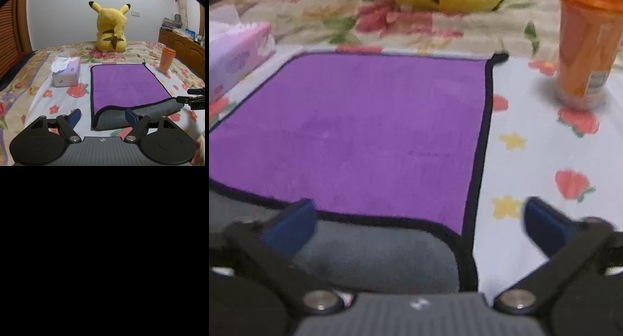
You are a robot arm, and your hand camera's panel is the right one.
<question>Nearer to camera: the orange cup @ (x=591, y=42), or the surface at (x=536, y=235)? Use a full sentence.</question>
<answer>Comparing the orange cup @ (x=591, y=42) and the surface at (x=536, y=235), the smaller distance from the camera belongs to the surface at (x=536, y=235).</answer>
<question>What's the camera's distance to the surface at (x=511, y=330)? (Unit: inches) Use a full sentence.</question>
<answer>Along the camera's viewing axis, the surface at (x=511, y=330) is 2.0 in out.</answer>
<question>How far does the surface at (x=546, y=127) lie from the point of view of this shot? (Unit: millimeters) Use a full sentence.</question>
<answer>Relative to the camera, the surface at (x=546, y=127) sits at a depth of 310 mm.</answer>
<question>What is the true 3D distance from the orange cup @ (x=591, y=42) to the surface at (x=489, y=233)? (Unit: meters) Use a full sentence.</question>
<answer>The 3D distance between the orange cup @ (x=591, y=42) and the surface at (x=489, y=233) comes to 0.205 m.</answer>
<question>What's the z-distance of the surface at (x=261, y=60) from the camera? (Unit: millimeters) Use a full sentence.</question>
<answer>From the lens, the surface at (x=261, y=60) is about 449 mm away.</answer>
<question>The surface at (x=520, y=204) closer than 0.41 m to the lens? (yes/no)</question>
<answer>Yes.</answer>
